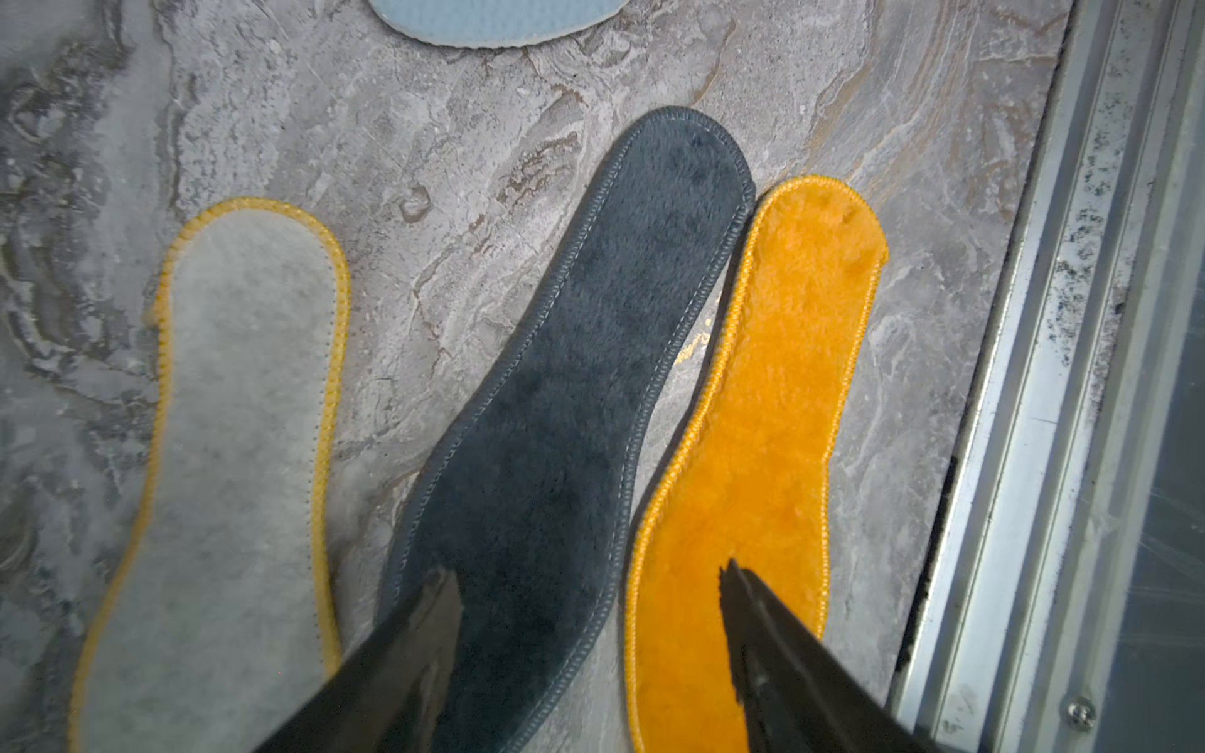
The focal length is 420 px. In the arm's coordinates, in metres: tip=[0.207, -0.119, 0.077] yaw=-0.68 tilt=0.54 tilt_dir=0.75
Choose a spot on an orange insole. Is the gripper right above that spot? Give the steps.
Orange insole: pixel (738, 500)
Spot straight below the gripper: (579, 511)
Gap right in the picture ≈ 0.063 m
Gap up in the picture ≈ 0.003 m
Picture right, in the arm's axes = (cos(yaw), sin(yaw)) = (cos(-0.68), sin(-0.68)) = (0.778, -0.629)
Picture up, in the arm's axes = (-sin(yaw), cos(yaw)) = (0.629, 0.778)
Move = gap right × picture right + gap up × picture up = 0.063 × (0.778, -0.629) + 0.003 × (0.629, 0.778) = (0.051, -0.037) m
Target = tip + move = (0.207, -0.119) + (0.051, -0.037) = (0.258, -0.156) m
Length of the move = √(0.051² + (-0.037)²) = 0.063 m
Lined up (within 0.02 m)? 0.063 ≥ 0.02, so no
